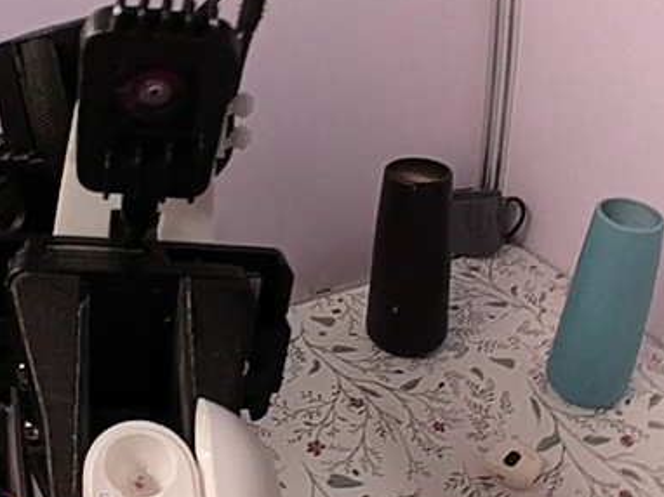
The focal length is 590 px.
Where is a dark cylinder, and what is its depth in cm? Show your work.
Pixel: (409, 287)
Edge pixels: (405, 357), (414, 159)
Size in the image = √((414 - 405)² + (357 - 159)²) = 198 px
True size ≈ 22.3 cm
Distance from the camera = focal length × true size / size in the image = 590 × 22.3 / 198 = 66.4 cm
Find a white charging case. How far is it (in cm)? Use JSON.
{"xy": [150, 496], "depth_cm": 10.9}
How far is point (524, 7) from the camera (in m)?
0.746
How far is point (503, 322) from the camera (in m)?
0.719
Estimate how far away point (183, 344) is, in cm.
14.5
